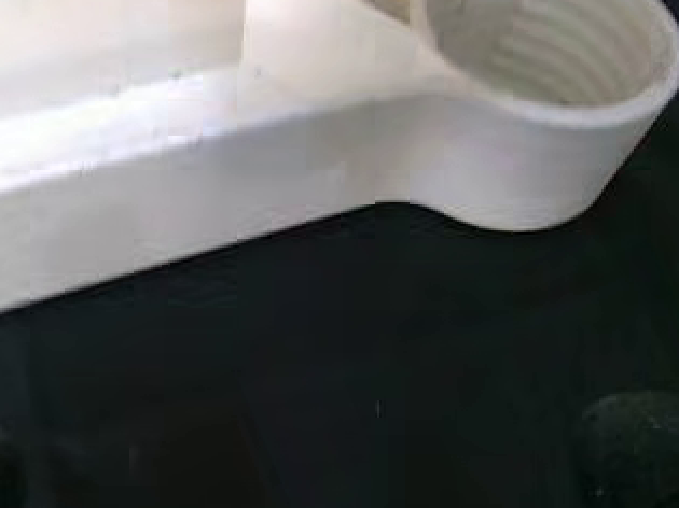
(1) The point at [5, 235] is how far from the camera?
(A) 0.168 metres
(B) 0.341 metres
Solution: (A)
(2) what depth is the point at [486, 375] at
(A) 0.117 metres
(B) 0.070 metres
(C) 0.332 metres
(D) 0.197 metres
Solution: (D)
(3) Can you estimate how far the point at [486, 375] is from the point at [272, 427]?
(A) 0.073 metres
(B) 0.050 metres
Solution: (B)
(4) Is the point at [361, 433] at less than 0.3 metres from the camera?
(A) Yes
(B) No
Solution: (A)
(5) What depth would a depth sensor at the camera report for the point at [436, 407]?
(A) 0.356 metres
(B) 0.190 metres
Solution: (B)
